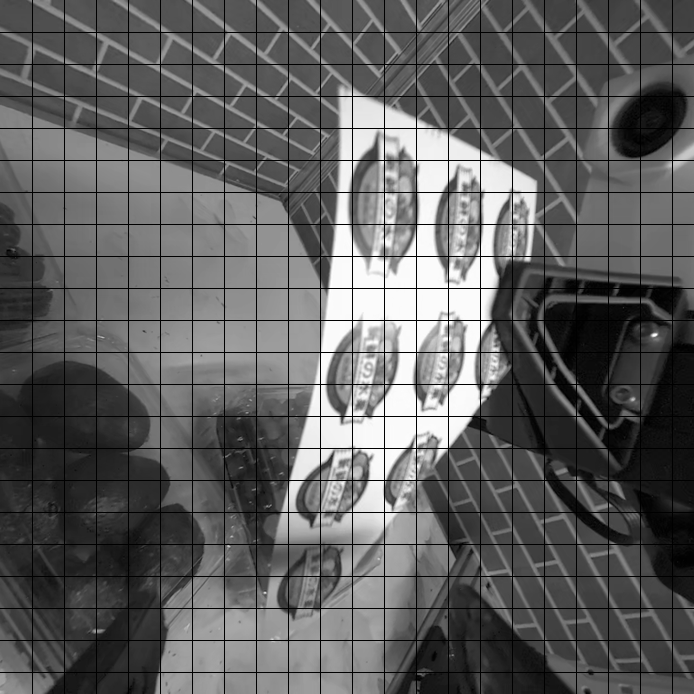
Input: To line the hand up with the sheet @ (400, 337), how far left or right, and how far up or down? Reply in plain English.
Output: For the TCP to aim directly at the sheet @ (400, 337), the required in-plane correction is 21mm to the right and 55mm up.
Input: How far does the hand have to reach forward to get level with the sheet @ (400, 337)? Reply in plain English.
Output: The along-axis distance from the fingertips to the sheet @ (400, 337) works out to 17mm.
